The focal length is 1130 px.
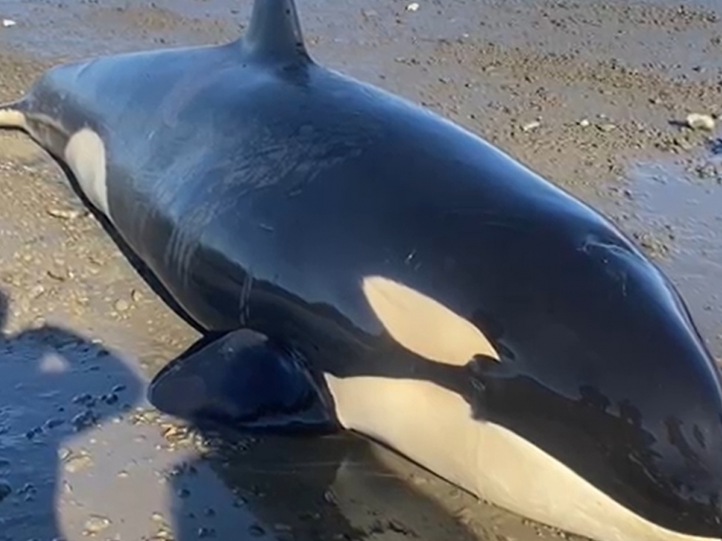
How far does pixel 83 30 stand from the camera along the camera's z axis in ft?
40.6

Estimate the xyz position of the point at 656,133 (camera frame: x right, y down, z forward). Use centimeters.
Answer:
(241, -111, 919)

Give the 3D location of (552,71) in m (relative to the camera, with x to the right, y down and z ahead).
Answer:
(1.91, -1.98, 11.20)

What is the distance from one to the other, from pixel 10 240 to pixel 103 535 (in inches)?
119

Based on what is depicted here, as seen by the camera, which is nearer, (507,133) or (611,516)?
(611,516)

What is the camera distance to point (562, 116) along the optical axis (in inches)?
381

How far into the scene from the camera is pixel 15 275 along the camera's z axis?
20.9 feet

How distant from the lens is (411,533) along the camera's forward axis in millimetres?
4412

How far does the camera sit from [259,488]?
15.3 ft

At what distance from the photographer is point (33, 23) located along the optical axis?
12.6 metres

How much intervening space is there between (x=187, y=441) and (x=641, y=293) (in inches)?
80.8

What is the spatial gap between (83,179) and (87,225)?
0.36 m

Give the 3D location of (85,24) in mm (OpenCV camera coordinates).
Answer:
(-3130, -2799, 12689)

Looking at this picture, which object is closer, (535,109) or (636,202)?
(636,202)

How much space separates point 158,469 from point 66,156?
3.55m

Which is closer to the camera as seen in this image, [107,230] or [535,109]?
[107,230]

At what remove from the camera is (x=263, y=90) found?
5.82 meters

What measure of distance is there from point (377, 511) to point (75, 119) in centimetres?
400

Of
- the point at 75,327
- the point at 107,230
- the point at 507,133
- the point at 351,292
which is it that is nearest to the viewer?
the point at 351,292

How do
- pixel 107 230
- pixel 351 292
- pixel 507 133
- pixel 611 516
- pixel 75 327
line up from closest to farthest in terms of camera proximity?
pixel 611 516, pixel 351 292, pixel 75 327, pixel 107 230, pixel 507 133

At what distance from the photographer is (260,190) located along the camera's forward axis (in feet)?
17.4

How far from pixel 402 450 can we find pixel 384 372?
1.13 ft

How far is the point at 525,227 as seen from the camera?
444 centimetres
